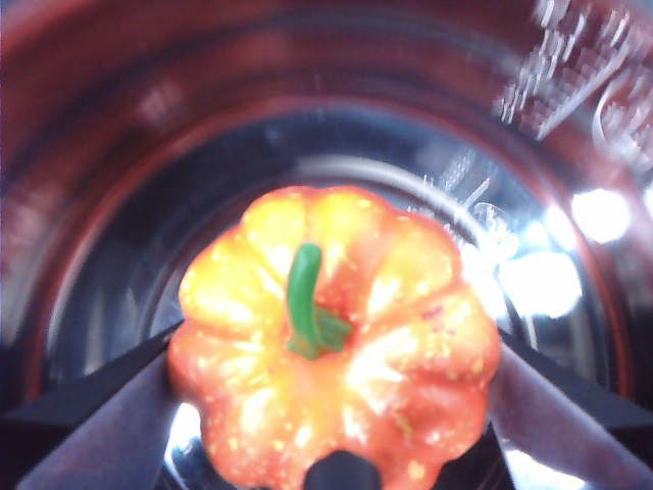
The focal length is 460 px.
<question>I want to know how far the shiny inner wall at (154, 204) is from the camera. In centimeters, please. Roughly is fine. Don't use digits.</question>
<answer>Eighteen centimetres</answer>
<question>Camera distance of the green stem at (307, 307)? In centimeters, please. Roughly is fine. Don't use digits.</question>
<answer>Nine centimetres</answer>
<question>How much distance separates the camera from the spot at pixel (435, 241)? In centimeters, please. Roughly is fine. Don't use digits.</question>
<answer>Ten centimetres</answer>
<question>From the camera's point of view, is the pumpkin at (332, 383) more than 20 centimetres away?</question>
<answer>No</answer>
